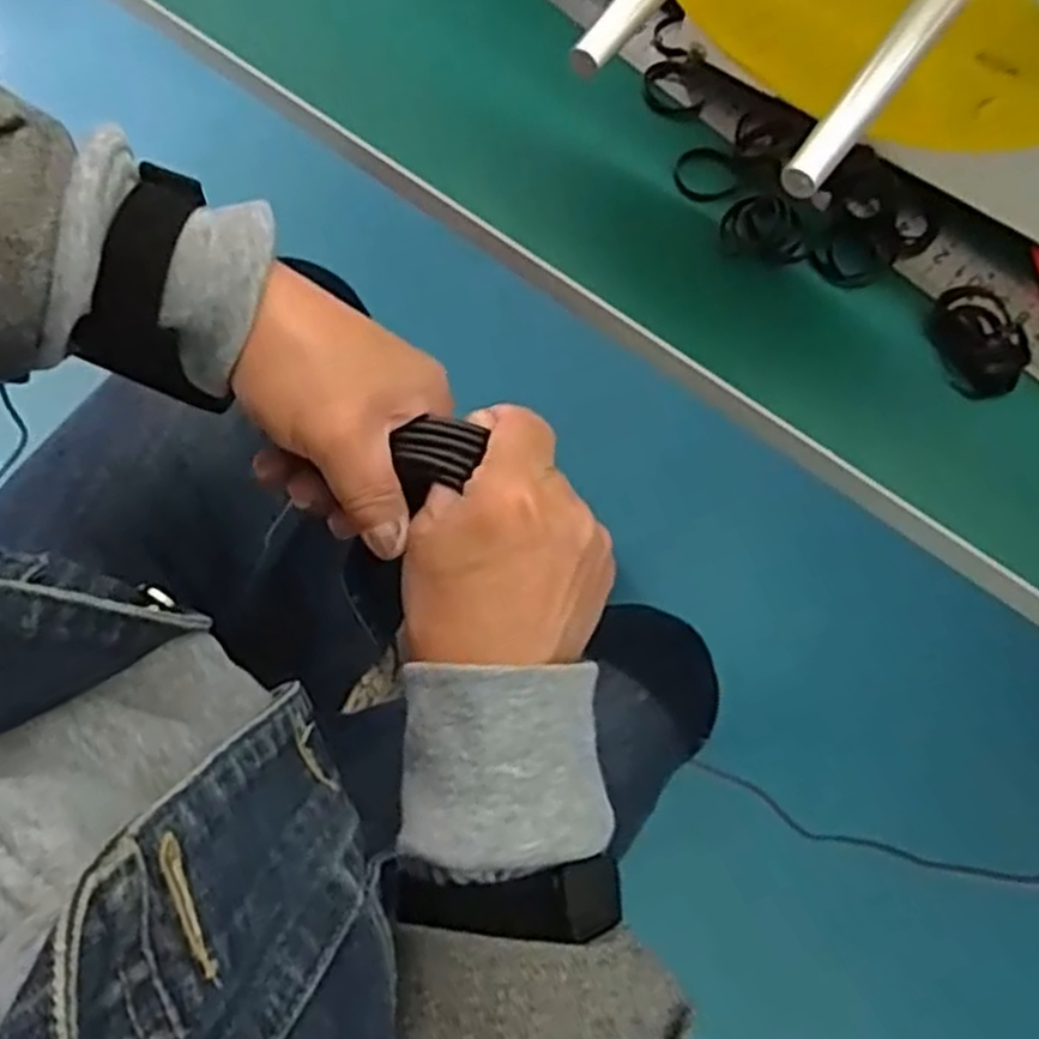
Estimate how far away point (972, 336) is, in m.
0.343
